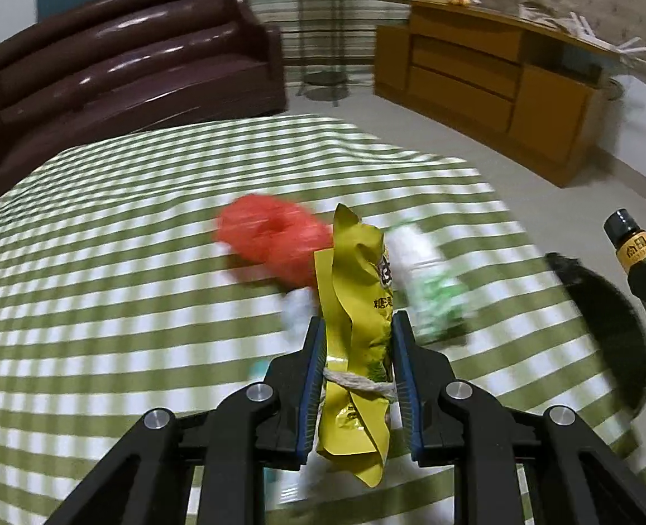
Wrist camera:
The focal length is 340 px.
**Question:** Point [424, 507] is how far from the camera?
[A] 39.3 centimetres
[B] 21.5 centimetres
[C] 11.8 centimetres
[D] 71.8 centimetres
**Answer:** C

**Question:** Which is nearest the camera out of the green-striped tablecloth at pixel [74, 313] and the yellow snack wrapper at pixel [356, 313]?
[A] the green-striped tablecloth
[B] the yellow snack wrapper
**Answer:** B

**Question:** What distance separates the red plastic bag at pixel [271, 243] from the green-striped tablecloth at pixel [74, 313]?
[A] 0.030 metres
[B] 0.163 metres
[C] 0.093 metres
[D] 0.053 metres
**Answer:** B

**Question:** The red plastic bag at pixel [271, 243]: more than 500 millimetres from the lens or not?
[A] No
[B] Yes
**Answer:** A

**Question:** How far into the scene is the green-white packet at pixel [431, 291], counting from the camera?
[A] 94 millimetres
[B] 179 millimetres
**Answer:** B

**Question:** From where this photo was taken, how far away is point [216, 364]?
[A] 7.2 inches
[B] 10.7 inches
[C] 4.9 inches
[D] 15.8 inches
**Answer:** A

